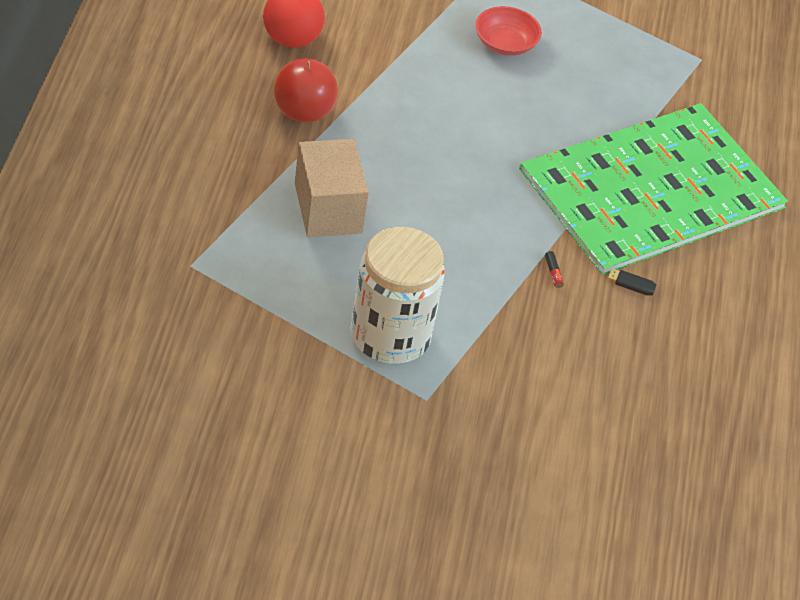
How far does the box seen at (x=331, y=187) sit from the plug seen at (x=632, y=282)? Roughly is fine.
around 1 foot

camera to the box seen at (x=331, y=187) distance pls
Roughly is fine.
around 6 feet

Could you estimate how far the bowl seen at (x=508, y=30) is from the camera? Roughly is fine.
around 7 feet

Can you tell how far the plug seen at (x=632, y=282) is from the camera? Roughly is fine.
around 6 feet

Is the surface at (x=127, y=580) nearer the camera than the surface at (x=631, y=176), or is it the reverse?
the surface at (x=127, y=580)

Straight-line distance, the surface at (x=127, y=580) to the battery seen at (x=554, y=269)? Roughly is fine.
around 2 feet

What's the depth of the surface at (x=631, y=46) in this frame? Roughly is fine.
around 7 feet

